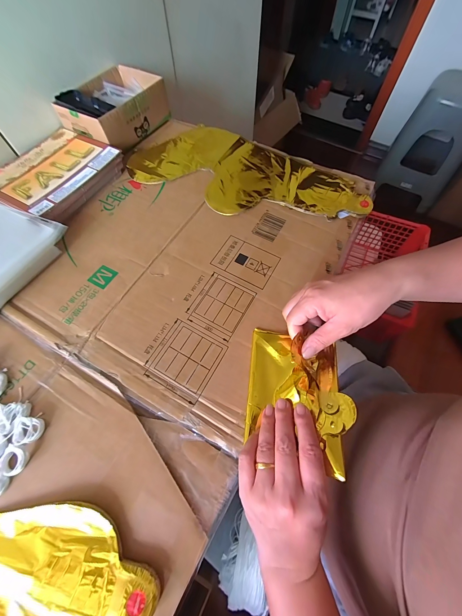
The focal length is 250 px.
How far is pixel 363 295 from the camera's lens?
0.806ft

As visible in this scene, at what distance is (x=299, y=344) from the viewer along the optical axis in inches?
11.28

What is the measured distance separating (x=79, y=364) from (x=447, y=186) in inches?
78.57

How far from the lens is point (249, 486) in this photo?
219 millimetres

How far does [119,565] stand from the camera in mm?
219

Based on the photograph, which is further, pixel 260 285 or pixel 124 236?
pixel 124 236

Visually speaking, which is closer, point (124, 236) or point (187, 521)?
point (187, 521)

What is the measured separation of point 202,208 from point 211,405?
0.317m

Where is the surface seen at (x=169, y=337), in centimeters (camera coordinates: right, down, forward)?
(-8.1, 3.9, 32.5)

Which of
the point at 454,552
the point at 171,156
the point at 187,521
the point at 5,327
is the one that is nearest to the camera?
the point at 454,552

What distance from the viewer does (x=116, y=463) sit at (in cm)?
26.1

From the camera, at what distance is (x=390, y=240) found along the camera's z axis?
0.845 meters

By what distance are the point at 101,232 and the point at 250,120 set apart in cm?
115.6

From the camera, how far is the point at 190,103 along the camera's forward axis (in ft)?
3.612

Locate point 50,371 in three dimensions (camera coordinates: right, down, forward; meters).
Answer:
(-0.225, 0.080, 0.307)

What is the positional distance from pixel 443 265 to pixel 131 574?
1.361ft

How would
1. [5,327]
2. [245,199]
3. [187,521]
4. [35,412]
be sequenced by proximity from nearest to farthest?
[187,521]
[35,412]
[5,327]
[245,199]

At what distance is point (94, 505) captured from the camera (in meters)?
0.242

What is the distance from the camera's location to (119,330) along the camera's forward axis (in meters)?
0.327

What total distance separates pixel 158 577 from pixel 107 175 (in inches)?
22.07

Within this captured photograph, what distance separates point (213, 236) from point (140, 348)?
20.8 cm

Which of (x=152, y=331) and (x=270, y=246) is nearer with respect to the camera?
(x=152, y=331)

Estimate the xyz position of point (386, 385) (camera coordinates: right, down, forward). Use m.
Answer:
(0.262, 0.131, 0.413)
